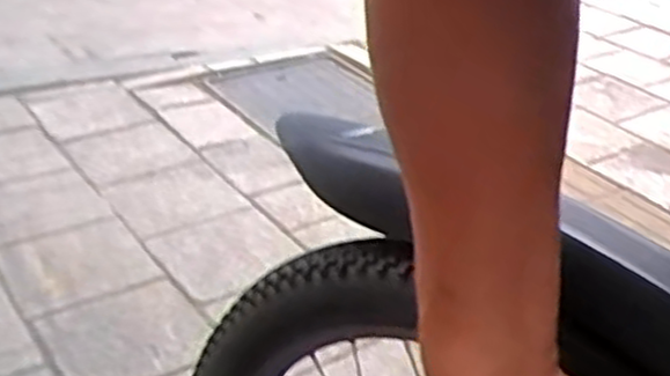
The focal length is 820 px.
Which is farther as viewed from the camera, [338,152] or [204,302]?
[204,302]

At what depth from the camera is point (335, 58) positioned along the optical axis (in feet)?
7.485

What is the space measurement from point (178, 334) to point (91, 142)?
67.8 cm

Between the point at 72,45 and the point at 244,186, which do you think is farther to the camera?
the point at 72,45

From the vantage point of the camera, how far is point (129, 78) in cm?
220.2

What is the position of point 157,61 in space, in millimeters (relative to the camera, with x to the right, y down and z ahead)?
(-480, -345, 2399)

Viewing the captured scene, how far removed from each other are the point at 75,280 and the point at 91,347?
0.536ft

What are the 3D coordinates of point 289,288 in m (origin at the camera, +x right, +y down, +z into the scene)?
(-0.030, 0.070, 0.575)

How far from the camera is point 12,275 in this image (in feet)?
4.867

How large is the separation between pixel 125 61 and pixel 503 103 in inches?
82.97

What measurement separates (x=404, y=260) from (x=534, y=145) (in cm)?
16.1

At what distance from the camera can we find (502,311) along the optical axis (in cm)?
36.3

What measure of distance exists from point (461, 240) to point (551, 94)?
7.4cm

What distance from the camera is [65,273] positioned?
1.479m

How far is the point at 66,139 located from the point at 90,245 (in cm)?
39.4

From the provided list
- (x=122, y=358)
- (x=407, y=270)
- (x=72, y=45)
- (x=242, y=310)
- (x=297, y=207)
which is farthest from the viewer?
(x=72, y=45)

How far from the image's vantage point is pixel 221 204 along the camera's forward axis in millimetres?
1746

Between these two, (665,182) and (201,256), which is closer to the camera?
(201,256)

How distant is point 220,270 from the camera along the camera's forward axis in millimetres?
1528

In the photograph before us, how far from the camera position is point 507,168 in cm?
34.7

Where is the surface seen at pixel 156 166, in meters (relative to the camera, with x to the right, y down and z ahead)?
(-0.378, -0.045, 1.852)

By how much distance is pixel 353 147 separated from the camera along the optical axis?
1.794ft

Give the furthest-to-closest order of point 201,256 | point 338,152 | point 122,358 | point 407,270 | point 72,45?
point 72,45
point 201,256
point 122,358
point 338,152
point 407,270
